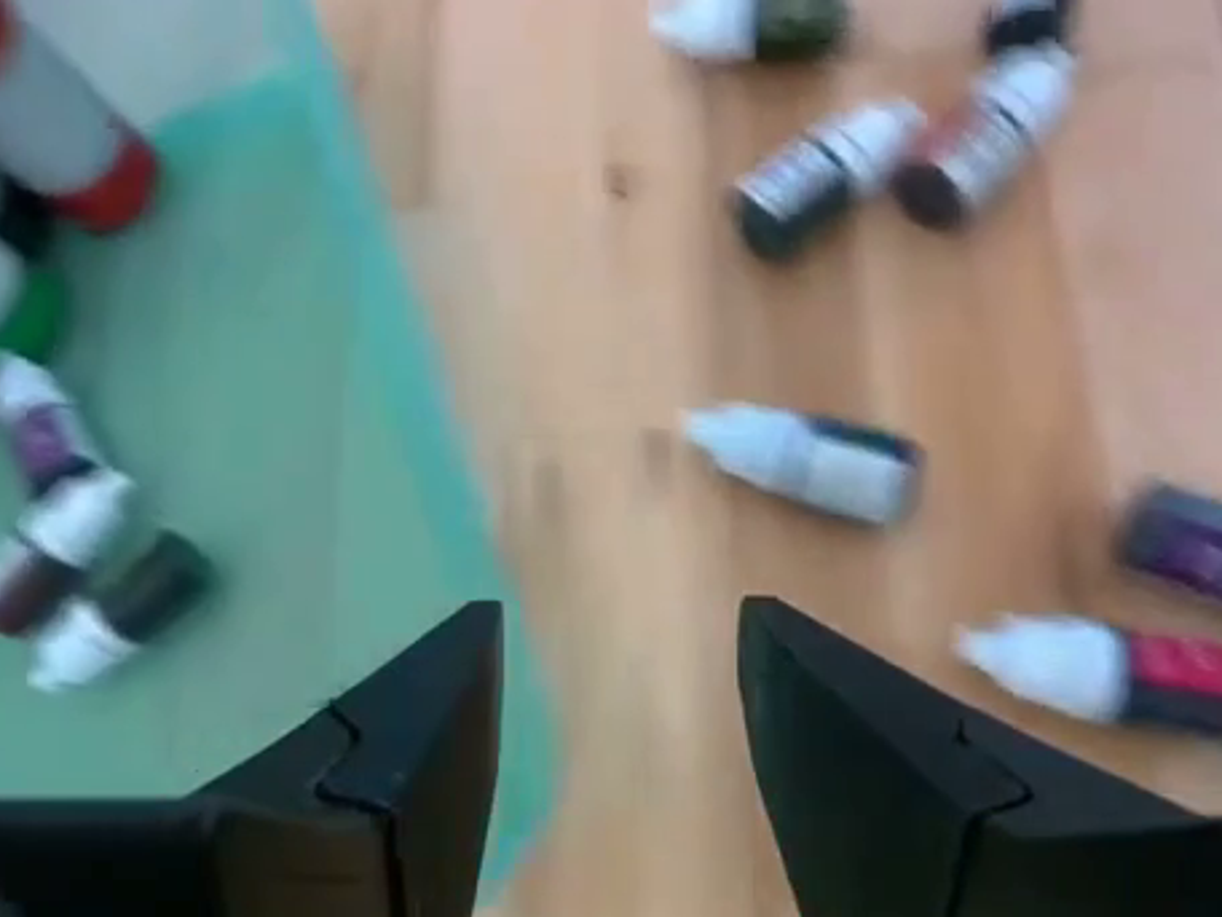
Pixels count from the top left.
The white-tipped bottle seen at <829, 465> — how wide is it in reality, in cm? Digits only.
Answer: 1.7
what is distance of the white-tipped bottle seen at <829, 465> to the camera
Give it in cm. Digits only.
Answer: 17.8
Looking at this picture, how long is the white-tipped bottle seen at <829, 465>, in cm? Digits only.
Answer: 5.0
